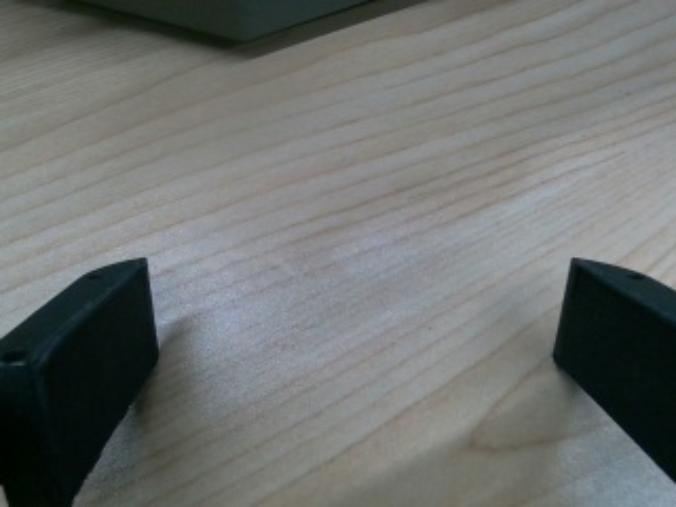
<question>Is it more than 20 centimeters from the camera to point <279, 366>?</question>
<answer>no</answer>
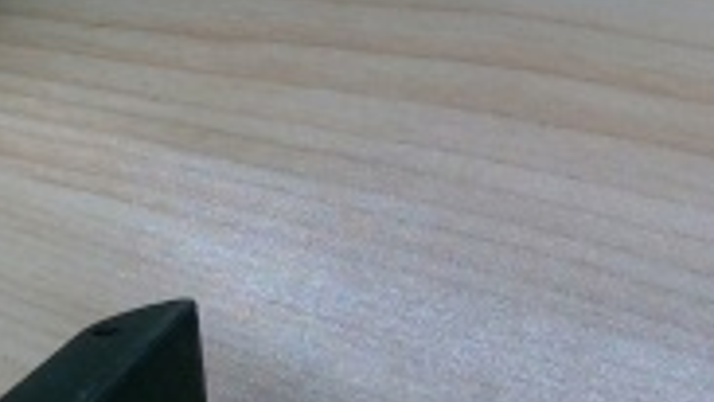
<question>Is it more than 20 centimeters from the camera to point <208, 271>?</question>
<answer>no</answer>
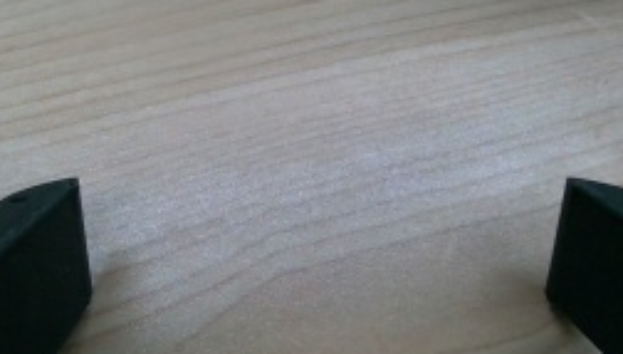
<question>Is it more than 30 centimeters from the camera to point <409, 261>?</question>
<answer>no</answer>
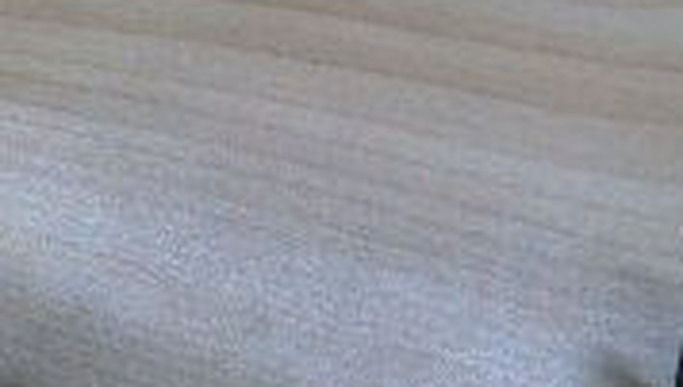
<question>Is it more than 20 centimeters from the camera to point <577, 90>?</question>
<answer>no</answer>
